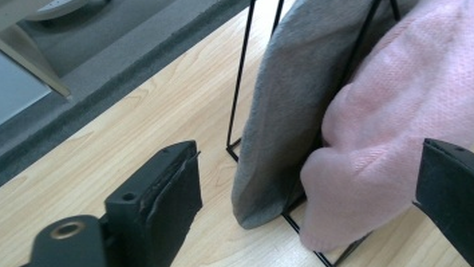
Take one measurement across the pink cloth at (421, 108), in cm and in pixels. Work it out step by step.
Actual span ≈ 5.8 cm
Opposite edges: (363, 63), (468, 145)
Span in the image = √((468 - 363)² + (145 - 63)²) = 133 px
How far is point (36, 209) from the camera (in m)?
0.311
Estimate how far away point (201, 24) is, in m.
1.290
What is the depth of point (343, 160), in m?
0.134
